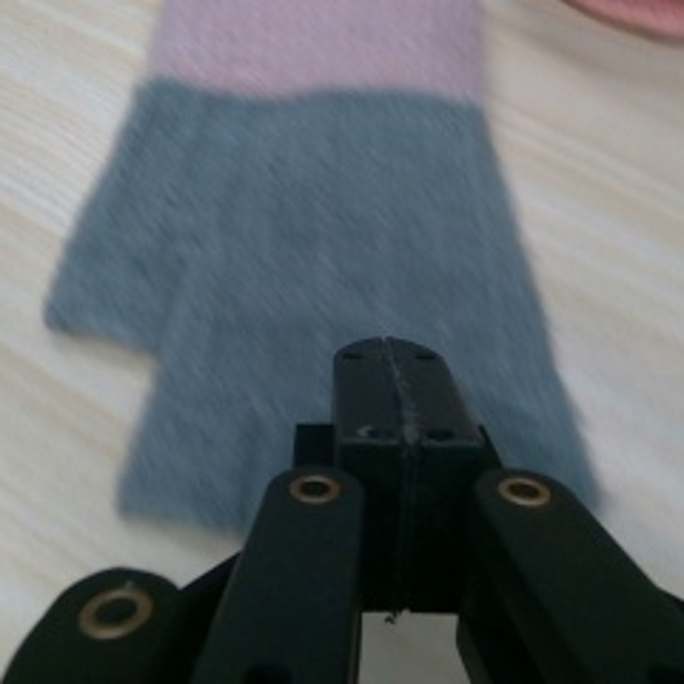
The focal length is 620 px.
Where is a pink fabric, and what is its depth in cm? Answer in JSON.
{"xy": [260, 49], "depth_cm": 17.0}
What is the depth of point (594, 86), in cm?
17.0
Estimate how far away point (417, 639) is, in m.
0.12
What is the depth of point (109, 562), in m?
0.12
